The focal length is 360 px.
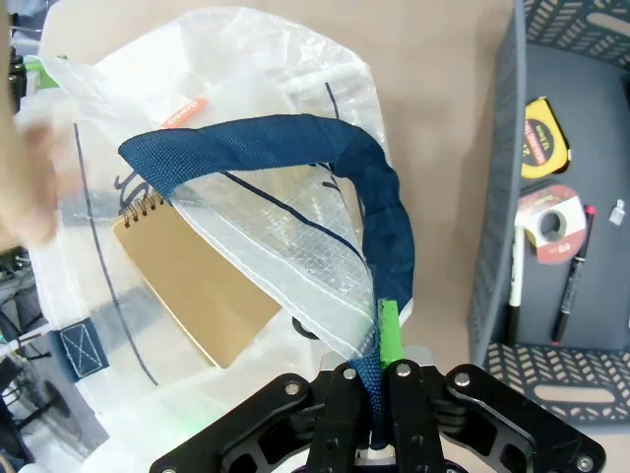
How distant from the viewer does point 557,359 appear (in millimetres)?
272

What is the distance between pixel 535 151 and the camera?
0.253 m

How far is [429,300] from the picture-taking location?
0.329 meters

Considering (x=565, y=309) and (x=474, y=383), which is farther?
(x=565, y=309)

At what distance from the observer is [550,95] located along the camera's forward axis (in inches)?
9.98

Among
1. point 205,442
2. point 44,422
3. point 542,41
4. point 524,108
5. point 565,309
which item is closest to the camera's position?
point 205,442

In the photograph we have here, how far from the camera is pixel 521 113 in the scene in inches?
6.43

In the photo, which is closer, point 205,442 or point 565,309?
point 205,442

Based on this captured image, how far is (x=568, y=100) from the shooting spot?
0.249 meters

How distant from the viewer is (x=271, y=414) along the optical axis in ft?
0.294

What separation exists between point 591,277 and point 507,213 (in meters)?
0.198

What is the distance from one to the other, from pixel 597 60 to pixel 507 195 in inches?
8.43

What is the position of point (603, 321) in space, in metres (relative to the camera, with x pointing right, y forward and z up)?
(0.303, 0.281, -0.082)

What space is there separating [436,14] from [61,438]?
3.186 meters

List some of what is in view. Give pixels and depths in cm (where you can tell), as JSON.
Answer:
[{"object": "brown spiral notebook", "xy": [202, 286]}, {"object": "basket", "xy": [497, 197]}, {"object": "navy handle", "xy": [379, 211]}, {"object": "yellow tape measure", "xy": [540, 138], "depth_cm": 24.9}, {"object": "tape roll", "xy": [551, 222], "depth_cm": 27.9}]

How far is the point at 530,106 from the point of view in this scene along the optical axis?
0.805 feet

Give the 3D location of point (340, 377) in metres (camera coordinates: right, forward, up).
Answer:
(0.007, 0.102, -0.041)

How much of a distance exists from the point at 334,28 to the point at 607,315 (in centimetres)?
40.1
